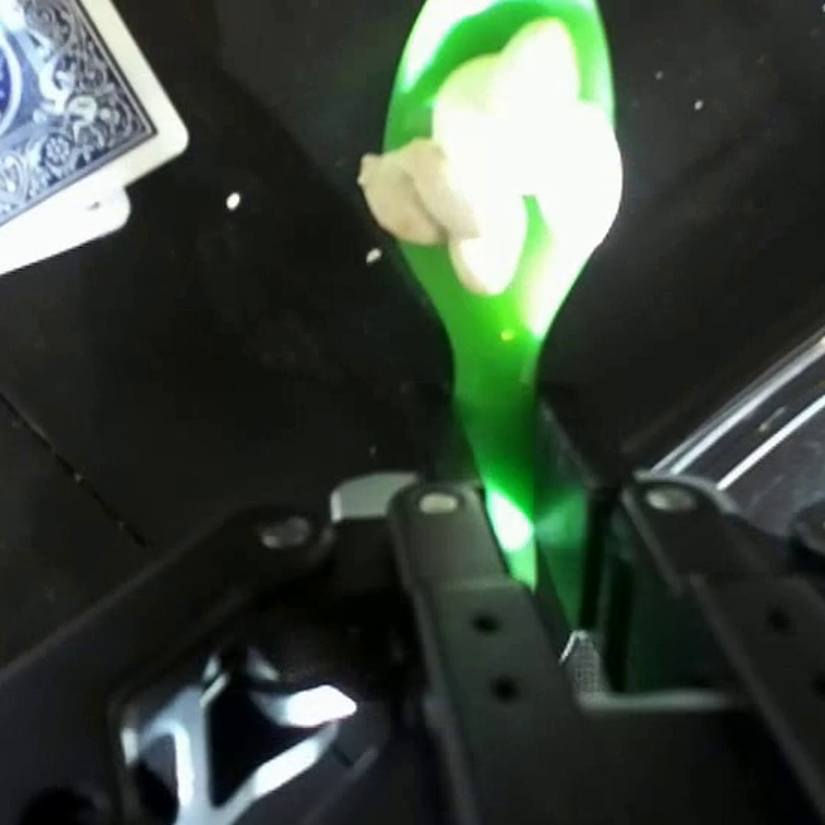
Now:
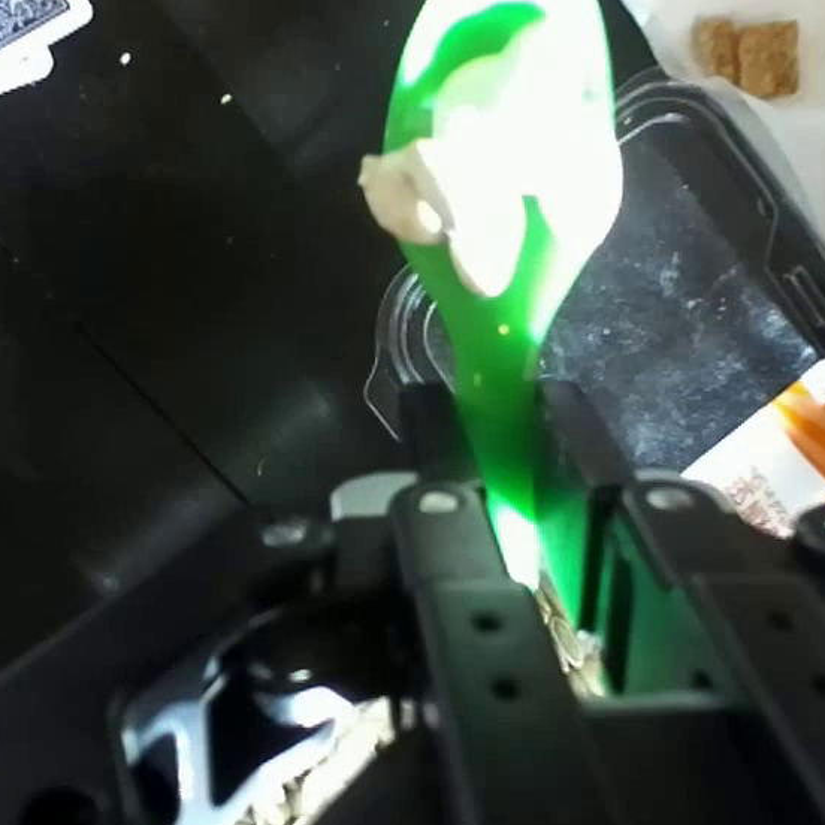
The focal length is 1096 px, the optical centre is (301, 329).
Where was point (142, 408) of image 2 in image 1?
hidden
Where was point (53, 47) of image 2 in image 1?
[131, 188]
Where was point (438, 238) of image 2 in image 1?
moved
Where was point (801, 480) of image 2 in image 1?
out of view
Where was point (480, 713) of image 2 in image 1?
on the gripper
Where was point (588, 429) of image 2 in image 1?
on the gripper
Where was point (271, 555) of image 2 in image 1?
on the gripper
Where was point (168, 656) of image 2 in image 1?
on the gripper
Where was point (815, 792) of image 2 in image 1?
on the gripper
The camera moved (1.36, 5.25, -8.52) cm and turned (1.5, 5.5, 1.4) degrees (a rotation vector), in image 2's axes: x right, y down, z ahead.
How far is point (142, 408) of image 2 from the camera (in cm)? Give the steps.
Same point in image 1: hidden, so can't triangulate
Depth by eye ≈ 29.8 cm
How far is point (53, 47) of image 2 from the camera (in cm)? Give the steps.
Same point in image 1: (131, 188)
Lens distortion: small
Without the rotation = (131, 188) rotated by (-1.5, -5.5, -1.4) degrees = (19, 220)
Shift in y = 220 - 47 = 173 px
Pixels from centre = 220 - 329 = -109 px
Depth = (focal length · move down - pixels from centre · move ahead) / shift = (1096 · 5.25 - (-109) · (-8.52)) / 173 = (5754 - 928.68) / 173 = 4825.32 / 173 = 27.9 cm
